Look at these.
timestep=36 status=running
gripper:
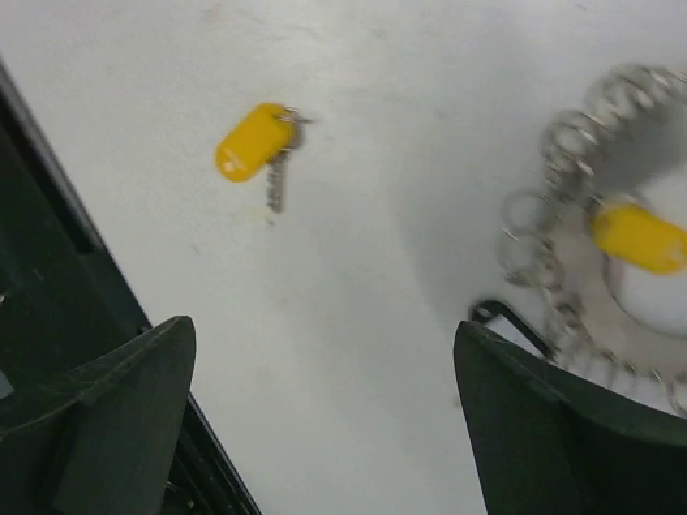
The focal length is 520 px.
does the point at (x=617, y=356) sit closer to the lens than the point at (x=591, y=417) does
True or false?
False
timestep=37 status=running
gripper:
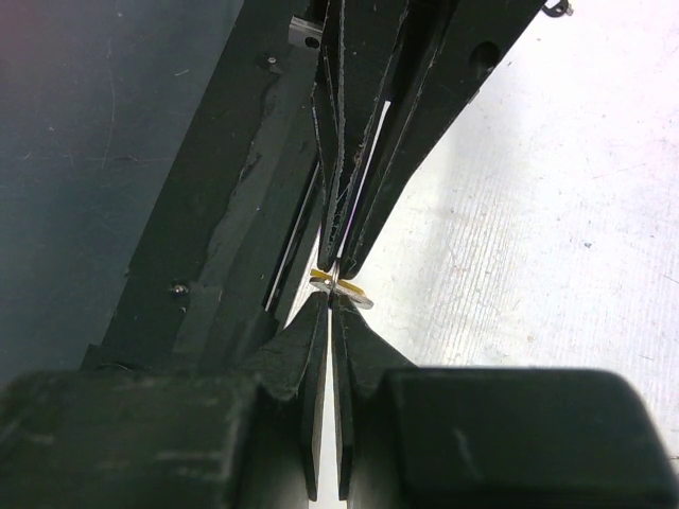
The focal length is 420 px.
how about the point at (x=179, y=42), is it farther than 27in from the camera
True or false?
False
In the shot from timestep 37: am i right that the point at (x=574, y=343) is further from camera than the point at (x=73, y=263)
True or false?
False
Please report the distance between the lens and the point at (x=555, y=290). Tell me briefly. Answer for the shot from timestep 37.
Approximately 13.4in.
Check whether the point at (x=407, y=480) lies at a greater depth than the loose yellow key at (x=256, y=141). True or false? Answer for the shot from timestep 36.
True
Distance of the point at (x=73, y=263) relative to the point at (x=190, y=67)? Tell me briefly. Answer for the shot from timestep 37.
About 9.0in, straight-line.
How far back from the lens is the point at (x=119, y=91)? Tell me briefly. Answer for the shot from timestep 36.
Somewhere near 10.2in.
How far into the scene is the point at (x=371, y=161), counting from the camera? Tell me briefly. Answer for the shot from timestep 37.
It's 5.1in away.
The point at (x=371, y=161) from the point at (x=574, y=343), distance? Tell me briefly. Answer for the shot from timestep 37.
Somewhere around 11.2in.
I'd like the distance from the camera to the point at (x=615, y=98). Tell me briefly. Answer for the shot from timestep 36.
Depth: 8.0in.
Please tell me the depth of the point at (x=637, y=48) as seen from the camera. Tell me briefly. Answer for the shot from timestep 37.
Its depth is about 15.2in.
